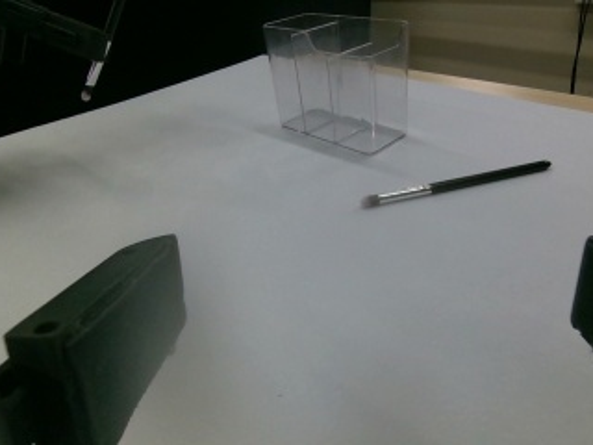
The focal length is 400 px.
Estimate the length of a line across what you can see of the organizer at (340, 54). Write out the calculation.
True size ≈ 12.8 cm
Opposite edges: (275, 81), (407, 85)
Apparent size = √((407 - 275)² + (85 - 81)²) = 132 px
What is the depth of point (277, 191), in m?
0.322
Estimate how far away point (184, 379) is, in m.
0.192
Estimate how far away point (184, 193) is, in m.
0.333
